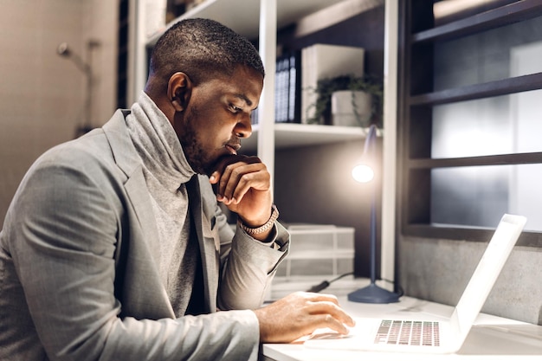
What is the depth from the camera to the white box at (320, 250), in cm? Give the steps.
Edge pixels: (277, 269), (354, 269)
Actual span parallel to the image plane ≈ 23.8 cm
Apparent span = 354 − 277 = 77 px
Focal length ≈ 600 px
Distance from the camera = focal length × actual span ÷ apparent span = 600 × 23.8 ÷ 77 = 185.5 cm
